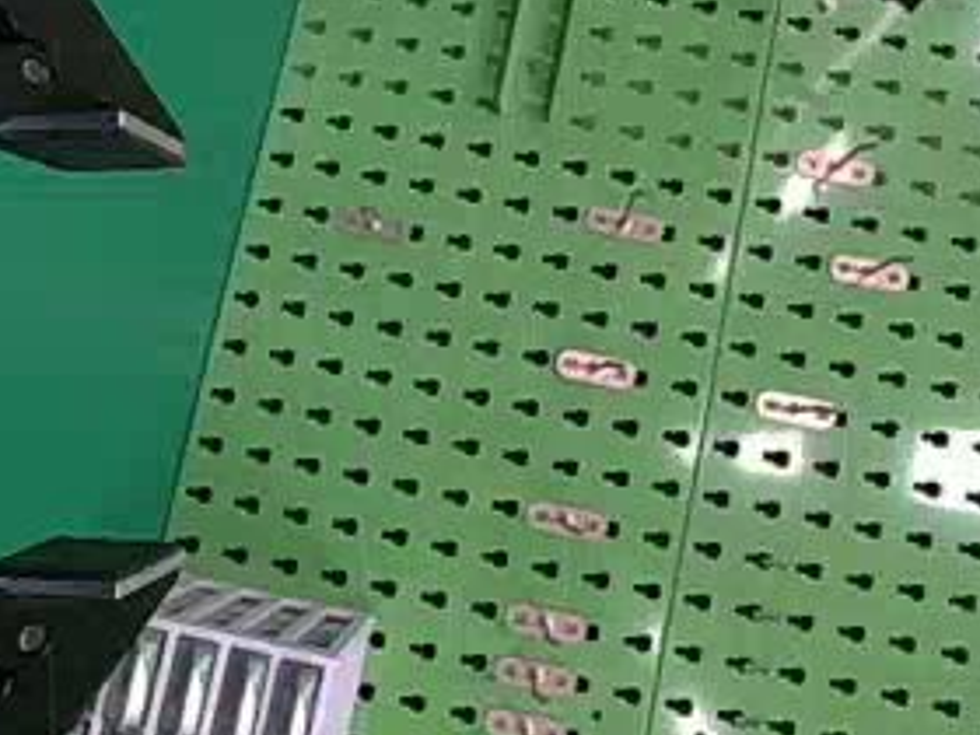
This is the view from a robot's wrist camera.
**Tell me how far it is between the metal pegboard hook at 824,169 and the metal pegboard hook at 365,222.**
Approximately 466 mm.

